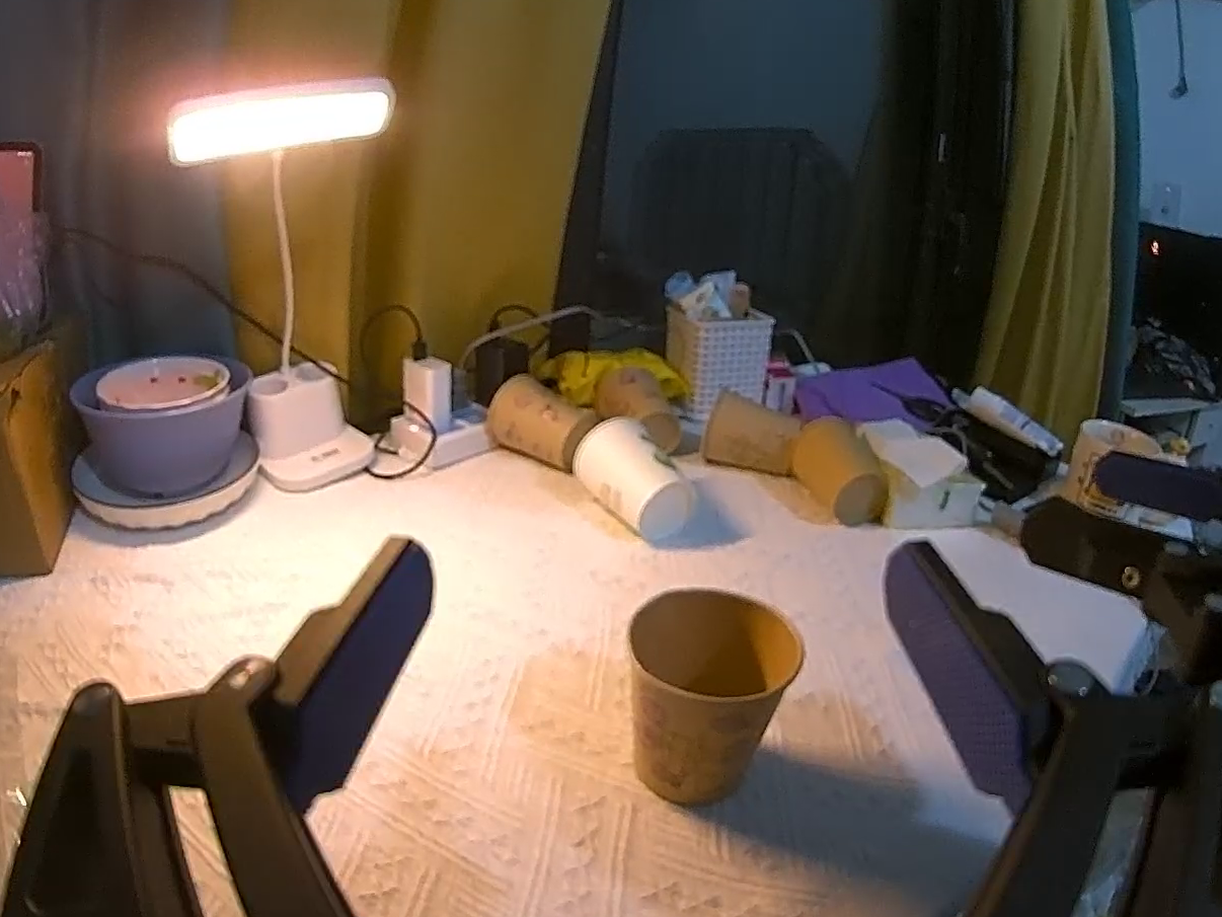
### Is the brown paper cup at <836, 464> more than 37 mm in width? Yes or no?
Yes.

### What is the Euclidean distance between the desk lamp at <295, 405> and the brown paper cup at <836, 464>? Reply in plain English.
The segment joining the desk lamp at <295, 405> and the brown paper cup at <836, 464> has a length of 457 mm.

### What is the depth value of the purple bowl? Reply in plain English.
The range from the camera to the purple bowl is 336 mm.

